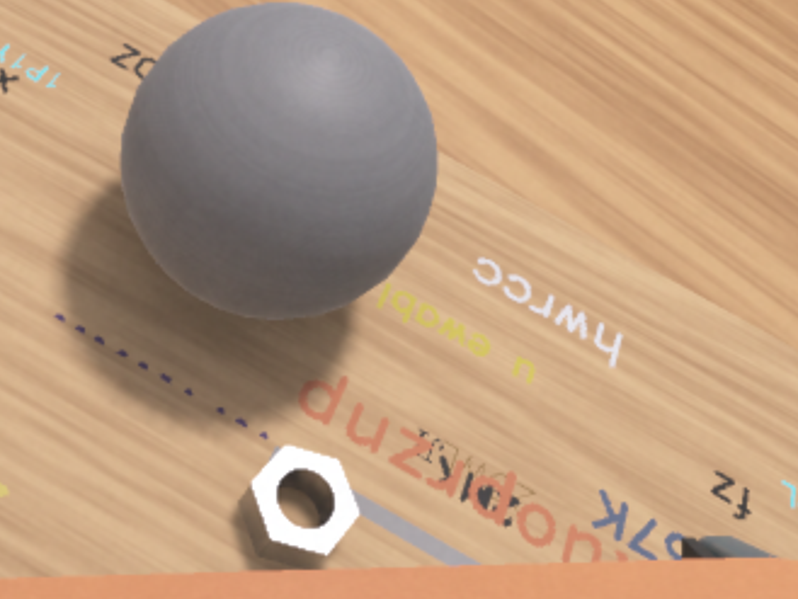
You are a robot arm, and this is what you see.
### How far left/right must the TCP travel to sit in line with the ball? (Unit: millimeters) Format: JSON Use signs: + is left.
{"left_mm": 5}

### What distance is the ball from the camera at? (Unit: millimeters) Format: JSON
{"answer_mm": 206}

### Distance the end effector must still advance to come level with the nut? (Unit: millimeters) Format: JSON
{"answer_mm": 65}

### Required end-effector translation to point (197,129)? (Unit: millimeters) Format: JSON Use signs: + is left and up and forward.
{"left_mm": 20, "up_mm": 62, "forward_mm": 50}

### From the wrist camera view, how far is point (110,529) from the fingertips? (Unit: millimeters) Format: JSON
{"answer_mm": 66}

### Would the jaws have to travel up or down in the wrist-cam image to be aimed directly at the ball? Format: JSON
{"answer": "up"}

